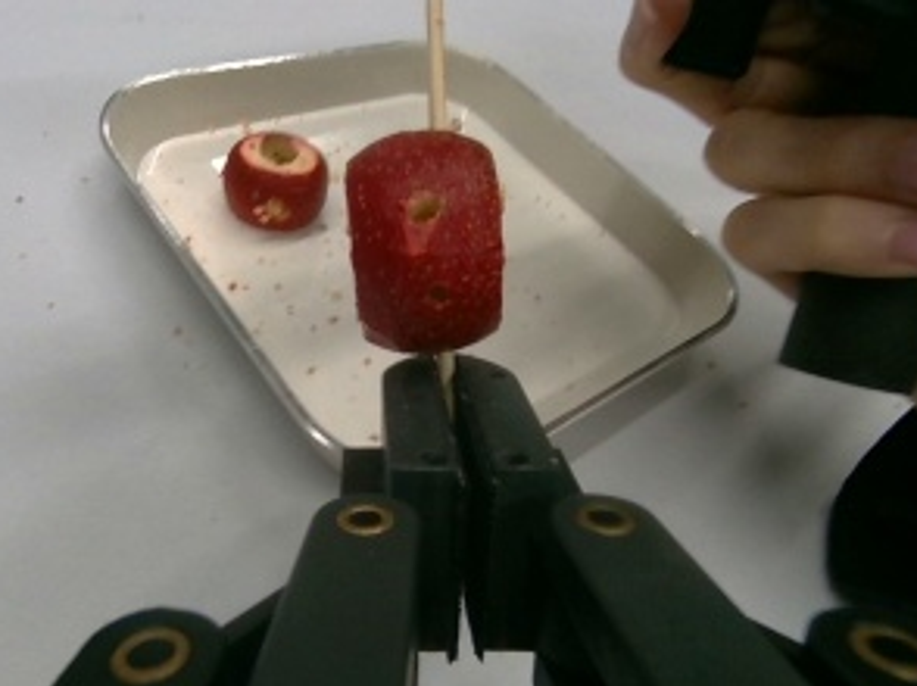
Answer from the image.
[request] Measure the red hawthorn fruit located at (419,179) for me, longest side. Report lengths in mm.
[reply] about 28 mm
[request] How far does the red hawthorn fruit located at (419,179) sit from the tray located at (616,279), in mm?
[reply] about 152 mm
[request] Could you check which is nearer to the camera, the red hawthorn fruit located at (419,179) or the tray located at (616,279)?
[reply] the red hawthorn fruit
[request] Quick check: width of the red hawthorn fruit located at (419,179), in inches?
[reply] about 0.7 in
